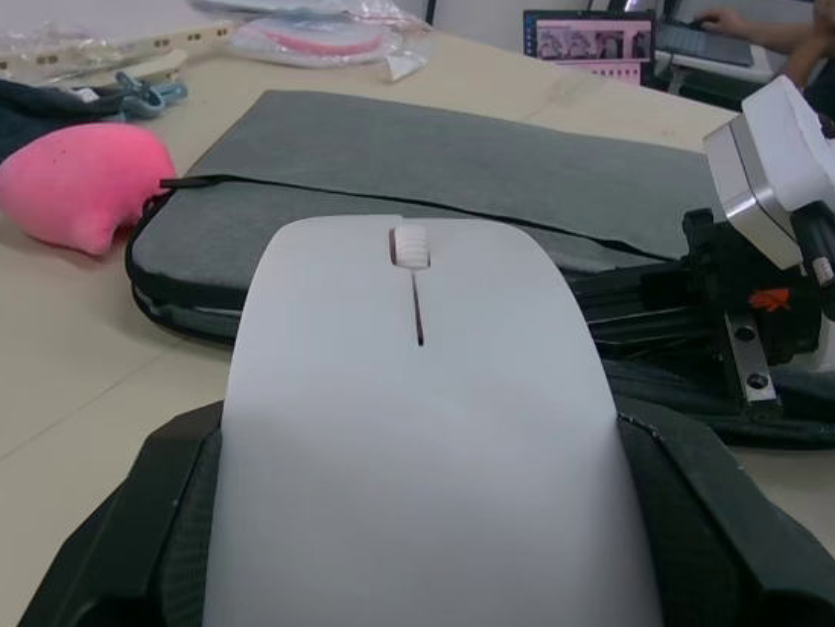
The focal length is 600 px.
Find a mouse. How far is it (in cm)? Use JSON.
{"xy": [428, 559], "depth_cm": 7.2}
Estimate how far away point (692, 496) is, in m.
0.066
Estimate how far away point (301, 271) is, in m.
0.102
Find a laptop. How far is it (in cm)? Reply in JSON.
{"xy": [610, 46], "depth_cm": 120.8}
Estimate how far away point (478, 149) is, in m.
0.410
